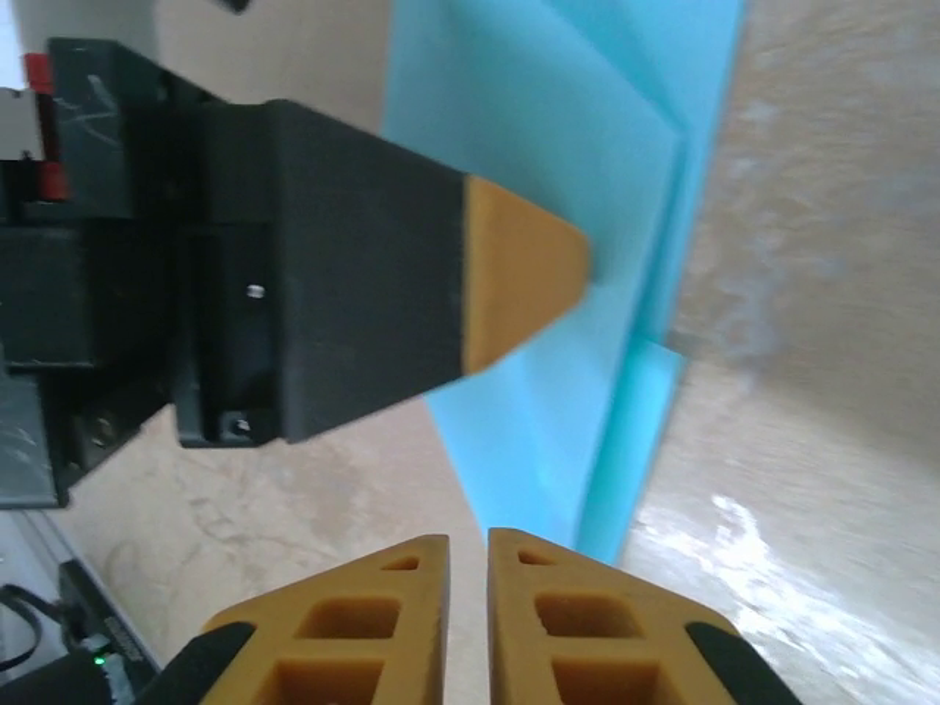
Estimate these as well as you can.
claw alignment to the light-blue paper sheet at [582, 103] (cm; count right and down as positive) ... 2.5, -6.3
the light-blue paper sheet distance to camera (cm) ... 13.3
